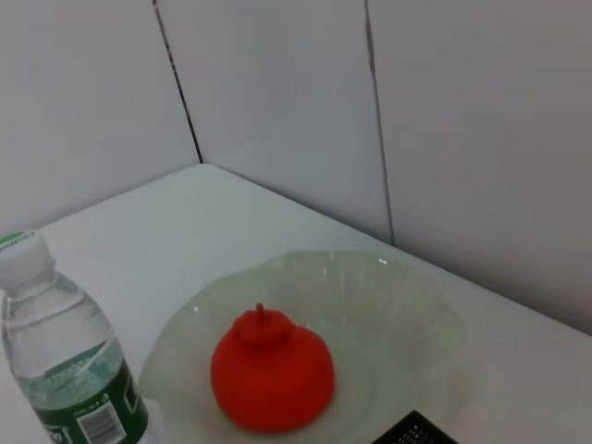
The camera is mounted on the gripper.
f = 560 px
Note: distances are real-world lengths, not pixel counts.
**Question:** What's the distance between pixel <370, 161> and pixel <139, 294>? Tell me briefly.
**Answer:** 10.6 inches

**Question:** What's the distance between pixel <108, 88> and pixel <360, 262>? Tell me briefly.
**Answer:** 18.7 inches

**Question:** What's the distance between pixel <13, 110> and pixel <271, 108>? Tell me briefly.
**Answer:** 12.7 inches

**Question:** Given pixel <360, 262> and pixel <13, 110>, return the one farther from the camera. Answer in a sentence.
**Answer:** It's pixel <13, 110>.

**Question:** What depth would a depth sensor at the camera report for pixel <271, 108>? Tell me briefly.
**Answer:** About 26.0 inches.

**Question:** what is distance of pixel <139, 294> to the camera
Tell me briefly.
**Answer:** Depth: 22.4 inches.

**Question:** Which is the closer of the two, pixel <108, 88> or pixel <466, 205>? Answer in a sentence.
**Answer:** Pixel <466, 205> is closest.

